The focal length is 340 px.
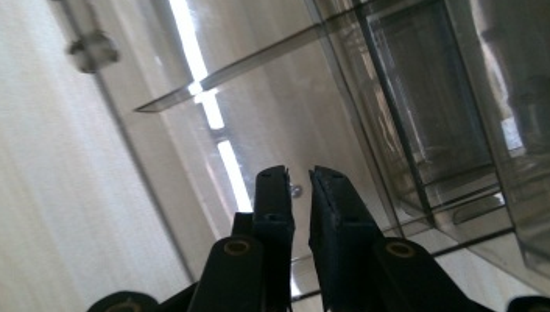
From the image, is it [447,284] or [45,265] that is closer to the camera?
[447,284]

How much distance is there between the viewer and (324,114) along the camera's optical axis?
0.504ft

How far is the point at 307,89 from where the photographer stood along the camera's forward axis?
0.500ft

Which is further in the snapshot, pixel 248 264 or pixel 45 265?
pixel 45 265

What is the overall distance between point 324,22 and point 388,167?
71 mm

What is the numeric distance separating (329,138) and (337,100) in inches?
0.67

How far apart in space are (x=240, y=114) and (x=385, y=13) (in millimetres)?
77

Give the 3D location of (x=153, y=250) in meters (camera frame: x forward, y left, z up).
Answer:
(0.159, 0.058, -0.045)

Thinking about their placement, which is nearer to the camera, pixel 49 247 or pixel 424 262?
pixel 424 262

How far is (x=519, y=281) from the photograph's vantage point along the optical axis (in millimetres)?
164

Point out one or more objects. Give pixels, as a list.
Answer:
- tiny screw (293, 191)

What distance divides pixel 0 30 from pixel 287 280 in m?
0.17

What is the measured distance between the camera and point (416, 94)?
0.503 ft

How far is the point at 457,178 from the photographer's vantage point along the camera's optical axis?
157mm

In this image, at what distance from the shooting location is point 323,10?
150mm

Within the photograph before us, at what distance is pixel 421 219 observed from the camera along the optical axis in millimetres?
159

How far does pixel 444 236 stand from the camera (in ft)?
0.53

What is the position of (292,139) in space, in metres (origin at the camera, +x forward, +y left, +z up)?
(0.155, -0.008, 0.007)
